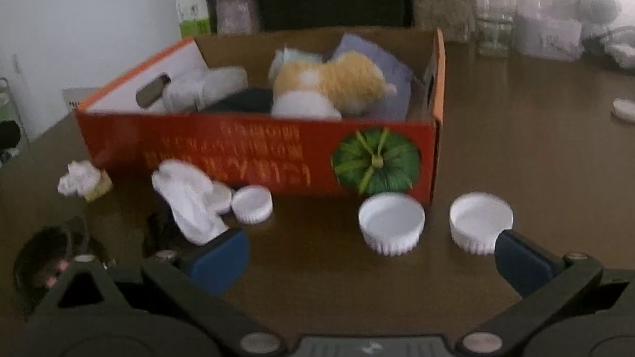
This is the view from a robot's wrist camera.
Compute the norm of the vector from the cardboard box at (280,155) to the pale soft toy at (351,81). Answer: Looks like 10.6cm.
Jaw opening for the small white cap at (390,219)? Answer: My estimate is 4.0cm.
